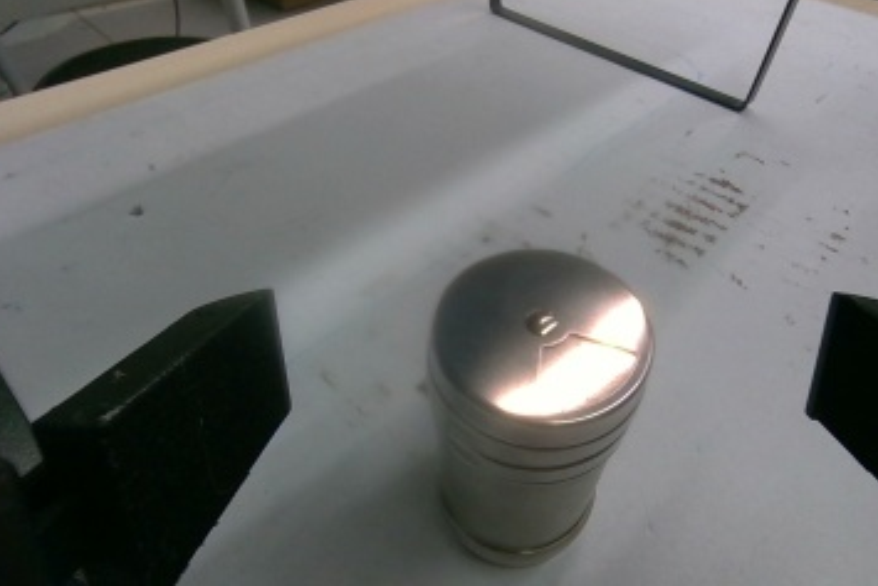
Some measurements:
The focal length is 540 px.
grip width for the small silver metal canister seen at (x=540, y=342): 3 centimetres
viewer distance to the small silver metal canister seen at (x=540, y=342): 9 centimetres
